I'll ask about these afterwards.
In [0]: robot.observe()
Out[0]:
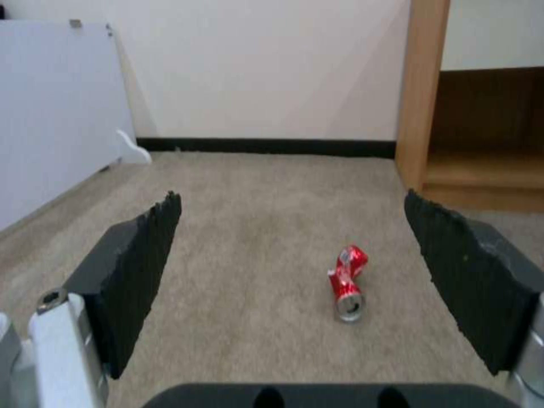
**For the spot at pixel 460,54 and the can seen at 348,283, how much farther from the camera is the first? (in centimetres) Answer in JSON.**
{"value_cm": 14.6}

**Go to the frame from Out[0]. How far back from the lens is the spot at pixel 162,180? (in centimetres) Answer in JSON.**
{"value_cm": 101.5}

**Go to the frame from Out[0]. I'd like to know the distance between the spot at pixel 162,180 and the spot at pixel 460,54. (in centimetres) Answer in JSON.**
{"value_cm": 94.0}

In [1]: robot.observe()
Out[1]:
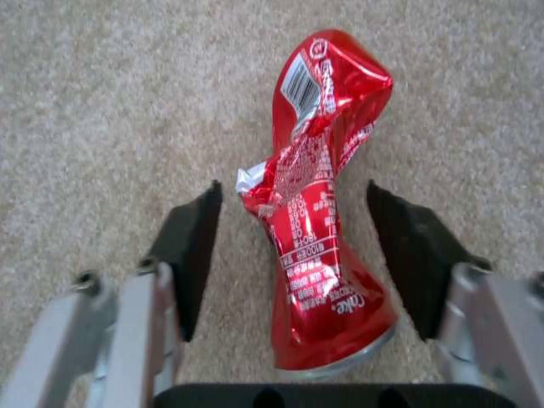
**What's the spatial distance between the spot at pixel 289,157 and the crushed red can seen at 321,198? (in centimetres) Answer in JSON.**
{"value_cm": 3.1}

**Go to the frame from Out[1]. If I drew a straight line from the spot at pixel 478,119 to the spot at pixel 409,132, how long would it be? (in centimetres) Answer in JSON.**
{"value_cm": 4.7}

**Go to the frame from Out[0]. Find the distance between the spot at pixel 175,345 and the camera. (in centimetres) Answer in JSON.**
{"value_cm": 48.2}

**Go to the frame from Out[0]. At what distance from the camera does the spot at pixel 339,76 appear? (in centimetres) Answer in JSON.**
{"value_cm": 99.7}

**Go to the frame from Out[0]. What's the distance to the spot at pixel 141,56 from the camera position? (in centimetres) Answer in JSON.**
{"value_cm": 113.3}

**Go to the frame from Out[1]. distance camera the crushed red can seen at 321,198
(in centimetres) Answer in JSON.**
{"value_cm": 9.7}

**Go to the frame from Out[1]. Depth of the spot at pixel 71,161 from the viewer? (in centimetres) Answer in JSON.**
{"value_cm": 18.9}

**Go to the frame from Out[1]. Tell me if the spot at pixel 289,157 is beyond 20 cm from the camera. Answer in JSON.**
{"value": false}

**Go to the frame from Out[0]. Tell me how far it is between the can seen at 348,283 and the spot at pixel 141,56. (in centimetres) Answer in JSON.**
{"value_cm": 109.5}

